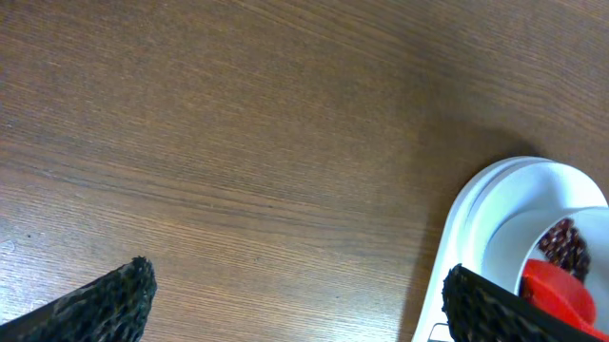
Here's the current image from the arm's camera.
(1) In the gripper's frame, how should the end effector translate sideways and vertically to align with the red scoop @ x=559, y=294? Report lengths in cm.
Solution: 17.3cm right, 9.4cm down
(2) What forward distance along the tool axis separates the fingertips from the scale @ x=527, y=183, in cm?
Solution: 15.3cm
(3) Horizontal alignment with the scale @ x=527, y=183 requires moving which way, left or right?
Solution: Right
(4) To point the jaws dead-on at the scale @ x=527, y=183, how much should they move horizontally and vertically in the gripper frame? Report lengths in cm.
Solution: 18.5cm right, 4.9cm down
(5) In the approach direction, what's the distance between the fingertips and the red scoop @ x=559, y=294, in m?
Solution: 0.080m
